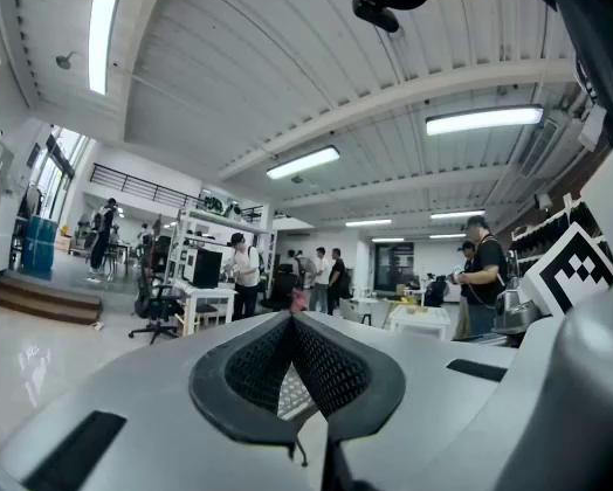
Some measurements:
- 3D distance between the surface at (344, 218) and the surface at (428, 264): 3.8 metres
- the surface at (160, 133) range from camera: 1.8 metres
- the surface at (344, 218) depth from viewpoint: 5.6 metres
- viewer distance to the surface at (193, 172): 2.8 metres
